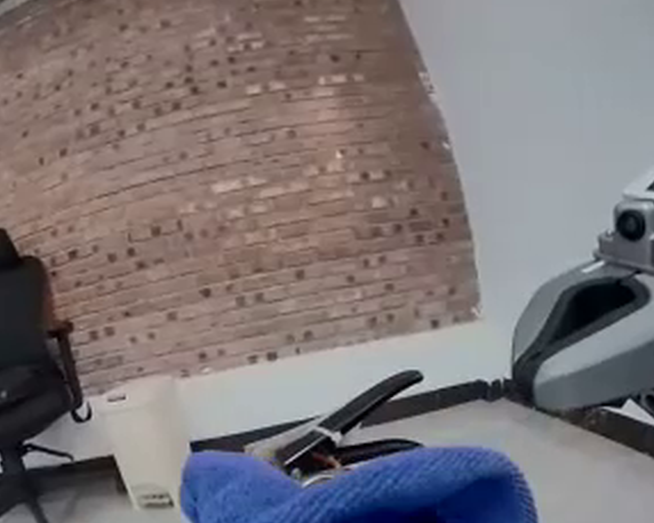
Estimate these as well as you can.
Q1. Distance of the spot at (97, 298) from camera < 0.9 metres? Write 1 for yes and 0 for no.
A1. 0

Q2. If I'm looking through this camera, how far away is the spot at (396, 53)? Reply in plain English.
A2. It's 1.63 metres away.

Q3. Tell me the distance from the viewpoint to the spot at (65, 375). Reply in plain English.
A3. The depth is 0.92 metres.

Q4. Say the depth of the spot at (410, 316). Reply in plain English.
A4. It's 1.47 metres away.

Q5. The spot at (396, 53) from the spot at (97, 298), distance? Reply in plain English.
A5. Around 1.73 metres, point to point.

